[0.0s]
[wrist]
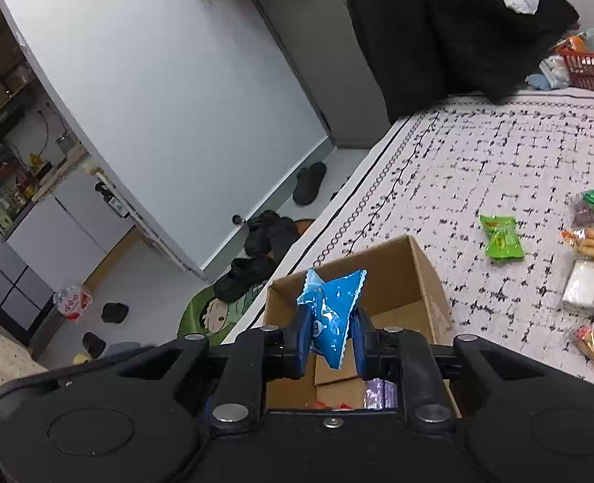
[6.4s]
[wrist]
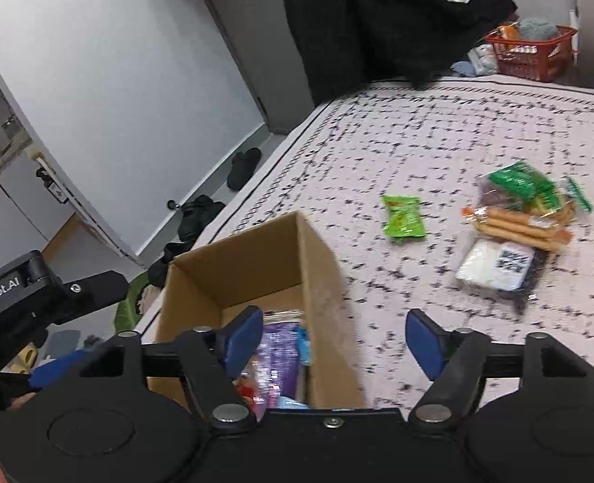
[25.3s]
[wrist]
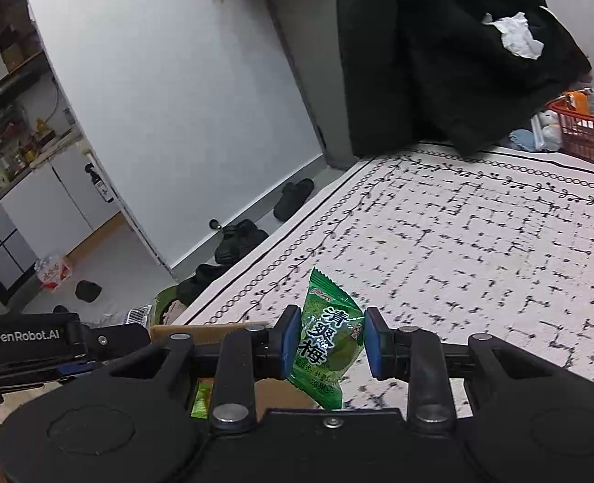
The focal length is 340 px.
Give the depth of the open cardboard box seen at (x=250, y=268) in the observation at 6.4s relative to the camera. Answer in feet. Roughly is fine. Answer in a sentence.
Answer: The scene depth at the open cardboard box seen at (x=250, y=268) in the observation at 6.4s is 1 foot.
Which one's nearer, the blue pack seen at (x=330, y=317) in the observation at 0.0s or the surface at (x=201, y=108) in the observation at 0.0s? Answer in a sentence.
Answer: Of the blue pack seen at (x=330, y=317) in the observation at 0.0s and the surface at (x=201, y=108) in the observation at 0.0s, the shallower in depth is the blue pack seen at (x=330, y=317) in the observation at 0.0s.
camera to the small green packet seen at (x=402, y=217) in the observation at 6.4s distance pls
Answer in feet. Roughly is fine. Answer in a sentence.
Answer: Looking through the camera, the small green packet seen at (x=402, y=217) in the observation at 6.4s is about 1 foot away.
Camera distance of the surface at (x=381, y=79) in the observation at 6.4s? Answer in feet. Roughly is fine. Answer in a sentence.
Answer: Relative to the camera, the surface at (x=381, y=79) in the observation at 6.4s sits at a depth of 2 feet.
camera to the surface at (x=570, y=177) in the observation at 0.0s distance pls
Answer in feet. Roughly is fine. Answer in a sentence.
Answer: The scene depth at the surface at (x=570, y=177) in the observation at 0.0s is 1 foot.
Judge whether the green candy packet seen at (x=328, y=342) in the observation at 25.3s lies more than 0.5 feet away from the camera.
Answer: Nope.
